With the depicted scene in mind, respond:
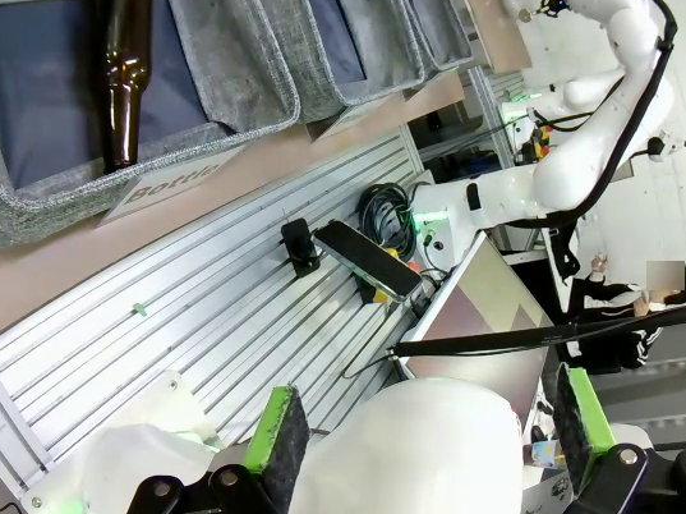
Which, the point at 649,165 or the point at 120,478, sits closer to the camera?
the point at 120,478

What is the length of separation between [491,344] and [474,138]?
152.7cm

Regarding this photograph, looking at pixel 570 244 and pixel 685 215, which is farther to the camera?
pixel 685 215

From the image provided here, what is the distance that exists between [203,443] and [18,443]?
0.213m

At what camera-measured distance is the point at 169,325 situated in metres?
0.515

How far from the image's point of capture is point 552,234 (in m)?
1.894

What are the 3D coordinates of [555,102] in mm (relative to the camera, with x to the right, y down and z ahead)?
(893, -654, 1745)

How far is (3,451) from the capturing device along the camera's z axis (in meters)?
0.326

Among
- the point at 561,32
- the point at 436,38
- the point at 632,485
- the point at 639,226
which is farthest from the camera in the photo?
the point at 639,226

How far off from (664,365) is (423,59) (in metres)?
3.271

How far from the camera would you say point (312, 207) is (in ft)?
2.508

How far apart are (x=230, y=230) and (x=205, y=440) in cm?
27.7

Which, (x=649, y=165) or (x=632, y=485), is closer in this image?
(x=632, y=485)

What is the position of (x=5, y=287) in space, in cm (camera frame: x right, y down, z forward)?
(-23.3, 2.0, 26.0)

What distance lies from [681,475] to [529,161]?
212.8 centimetres

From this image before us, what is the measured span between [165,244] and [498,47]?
6.214 feet

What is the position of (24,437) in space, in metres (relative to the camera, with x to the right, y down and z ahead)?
(-0.308, 0.173, 0.349)

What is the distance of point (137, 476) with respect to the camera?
0.393m

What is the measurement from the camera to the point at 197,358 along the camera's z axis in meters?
0.538

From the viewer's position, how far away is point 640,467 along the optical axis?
3.04 inches

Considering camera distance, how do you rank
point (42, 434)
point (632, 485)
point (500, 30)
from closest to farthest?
point (632, 485), point (42, 434), point (500, 30)

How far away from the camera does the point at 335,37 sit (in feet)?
2.050

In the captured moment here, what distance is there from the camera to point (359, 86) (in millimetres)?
650
